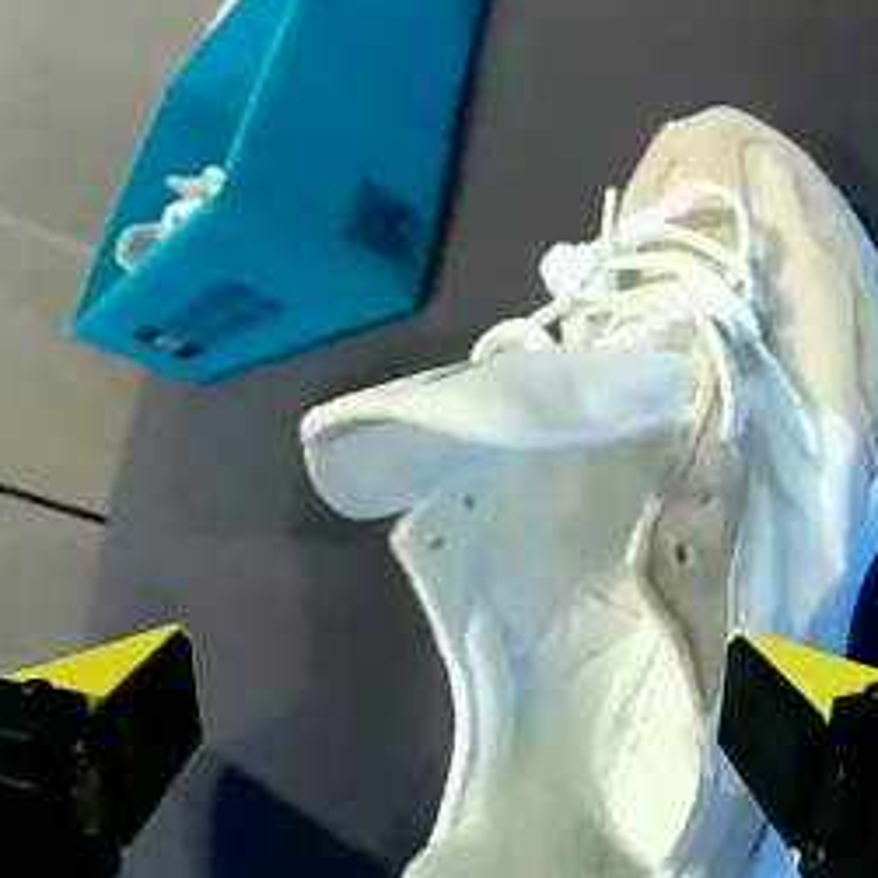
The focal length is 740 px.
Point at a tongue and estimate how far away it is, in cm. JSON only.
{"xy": [355, 439], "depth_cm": 14.3}
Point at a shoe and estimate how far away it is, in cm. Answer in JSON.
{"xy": [680, 456], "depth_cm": 15.0}
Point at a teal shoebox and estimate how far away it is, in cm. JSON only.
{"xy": [323, 89], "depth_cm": 40.8}
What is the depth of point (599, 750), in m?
0.188
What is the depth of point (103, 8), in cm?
157.5
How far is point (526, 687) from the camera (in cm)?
19.6
